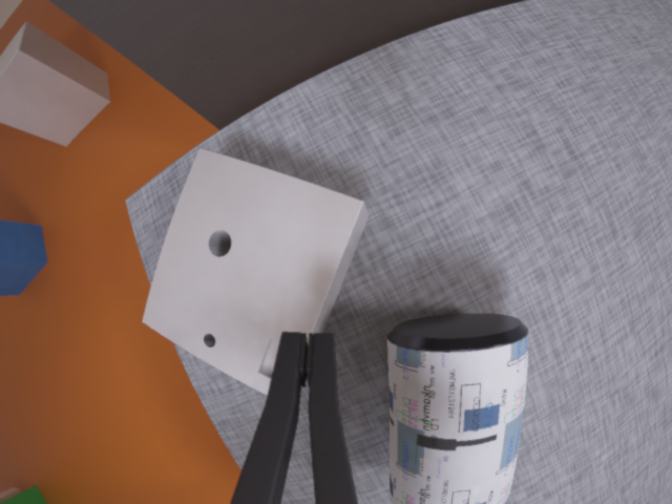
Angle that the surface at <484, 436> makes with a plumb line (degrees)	81 deg
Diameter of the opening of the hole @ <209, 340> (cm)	0.8 cm
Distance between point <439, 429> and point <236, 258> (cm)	13.1 cm
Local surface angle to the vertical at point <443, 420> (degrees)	69 deg
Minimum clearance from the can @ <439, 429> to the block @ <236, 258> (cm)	3.6 cm
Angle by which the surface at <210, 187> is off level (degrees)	0 deg
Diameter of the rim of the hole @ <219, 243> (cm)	1.5 cm
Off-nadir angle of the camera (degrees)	9 deg
